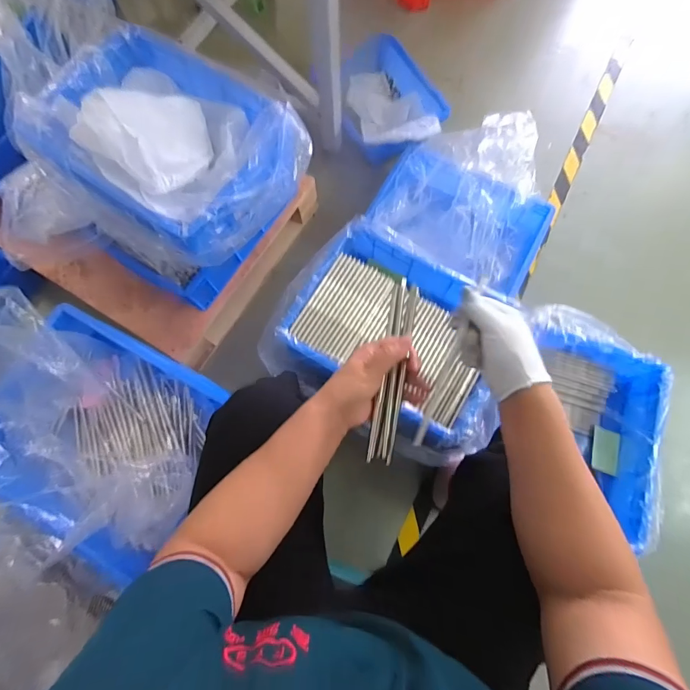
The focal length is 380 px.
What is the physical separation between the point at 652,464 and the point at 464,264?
0.56 metres

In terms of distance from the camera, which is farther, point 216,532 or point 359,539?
point 359,539

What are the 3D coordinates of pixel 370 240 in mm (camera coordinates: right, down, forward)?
(55, -227, 823)

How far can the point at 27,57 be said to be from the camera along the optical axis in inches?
32.25

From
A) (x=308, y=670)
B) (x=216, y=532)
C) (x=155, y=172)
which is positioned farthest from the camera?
(x=155, y=172)

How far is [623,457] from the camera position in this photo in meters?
0.82

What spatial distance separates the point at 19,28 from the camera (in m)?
0.80

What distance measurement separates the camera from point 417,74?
1.14m

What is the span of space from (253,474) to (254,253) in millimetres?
646

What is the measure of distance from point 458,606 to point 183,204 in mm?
734

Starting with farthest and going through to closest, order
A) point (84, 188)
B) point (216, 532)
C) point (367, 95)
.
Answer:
point (367, 95)
point (84, 188)
point (216, 532)

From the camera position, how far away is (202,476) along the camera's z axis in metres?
0.47

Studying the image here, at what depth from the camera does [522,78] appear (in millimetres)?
1321

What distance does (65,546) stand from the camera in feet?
1.77

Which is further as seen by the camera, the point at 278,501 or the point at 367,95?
the point at 367,95

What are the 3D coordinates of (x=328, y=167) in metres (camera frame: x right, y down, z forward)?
(-0.050, -0.539, 1.150)

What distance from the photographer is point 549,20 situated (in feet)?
6.11

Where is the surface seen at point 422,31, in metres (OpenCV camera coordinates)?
(0.284, -1.149, 1.389)

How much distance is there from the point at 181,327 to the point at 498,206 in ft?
2.64

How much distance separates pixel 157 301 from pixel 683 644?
163.4 cm

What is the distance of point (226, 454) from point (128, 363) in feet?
1.23

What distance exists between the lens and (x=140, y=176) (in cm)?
63.2

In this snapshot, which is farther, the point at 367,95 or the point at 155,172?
the point at 367,95
